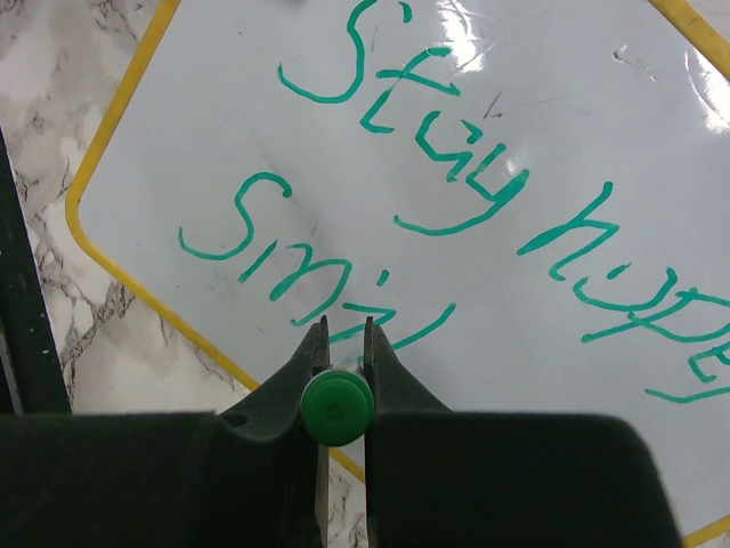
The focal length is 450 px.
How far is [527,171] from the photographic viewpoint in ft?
0.514

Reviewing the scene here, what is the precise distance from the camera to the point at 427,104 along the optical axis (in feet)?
0.509

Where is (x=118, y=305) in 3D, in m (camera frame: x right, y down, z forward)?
(-0.128, 0.015, 0.228)

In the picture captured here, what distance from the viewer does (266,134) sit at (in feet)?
0.550

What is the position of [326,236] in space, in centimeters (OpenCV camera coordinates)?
(-1.6, -1.6, 17.8)

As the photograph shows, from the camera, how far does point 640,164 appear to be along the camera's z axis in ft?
0.486

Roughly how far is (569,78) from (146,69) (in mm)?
150

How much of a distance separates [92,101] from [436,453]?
272 millimetres

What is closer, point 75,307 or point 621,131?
point 621,131

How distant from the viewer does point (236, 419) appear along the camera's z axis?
3.00 inches

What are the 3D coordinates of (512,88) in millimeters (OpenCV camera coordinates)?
(48, -62, 148)

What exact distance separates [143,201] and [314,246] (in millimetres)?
74

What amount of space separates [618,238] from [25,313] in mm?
288

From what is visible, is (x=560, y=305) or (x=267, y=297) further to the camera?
(x=267, y=297)

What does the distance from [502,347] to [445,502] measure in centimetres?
15.4

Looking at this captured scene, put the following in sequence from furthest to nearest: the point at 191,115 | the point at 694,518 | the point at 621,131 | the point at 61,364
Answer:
1. the point at 61,364
2. the point at 694,518
3. the point at 191,115
4. the point at 621,131

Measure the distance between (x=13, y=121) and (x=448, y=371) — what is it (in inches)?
10.09

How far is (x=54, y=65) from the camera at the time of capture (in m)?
0.236

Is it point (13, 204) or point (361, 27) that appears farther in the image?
point (13, 204)

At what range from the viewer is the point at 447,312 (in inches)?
7.09

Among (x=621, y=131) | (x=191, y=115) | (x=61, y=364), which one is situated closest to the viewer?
(x=621, y=131)

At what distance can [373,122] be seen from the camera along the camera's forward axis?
16.1 centimetres

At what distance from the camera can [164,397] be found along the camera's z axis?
0.740 feet
